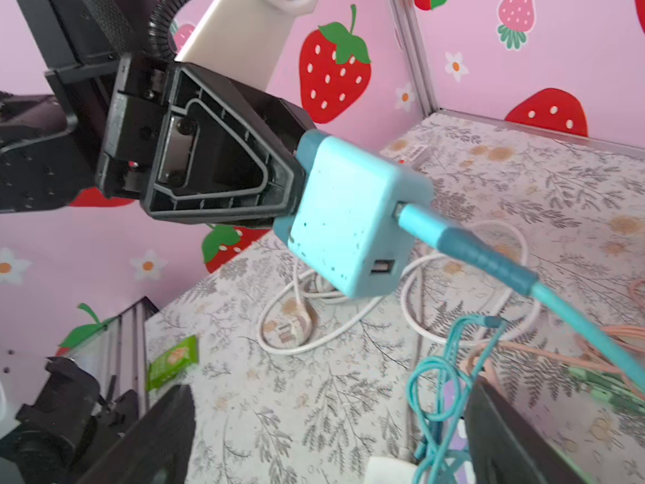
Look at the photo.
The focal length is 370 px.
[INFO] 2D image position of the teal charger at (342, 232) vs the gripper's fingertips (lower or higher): higher
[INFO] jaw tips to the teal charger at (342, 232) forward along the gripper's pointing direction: 35 mm
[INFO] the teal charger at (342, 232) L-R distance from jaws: 5 mm to the right
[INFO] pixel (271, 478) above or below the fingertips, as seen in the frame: below
